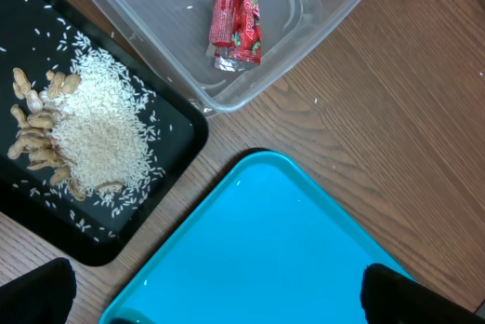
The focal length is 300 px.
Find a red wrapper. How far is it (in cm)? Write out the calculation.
Location: (235, 31)
Edges: (210, 35), (260, 35)
Apparent size = 260 - 210 = 50 px
Actual size ≈ 4.7 cm
Depth = focal length * actual size / apparent size = 300 * 4.7 / 50 = 28.2 cm
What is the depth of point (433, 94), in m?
0.38
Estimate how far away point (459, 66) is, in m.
0.38
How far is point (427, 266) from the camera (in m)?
0.41
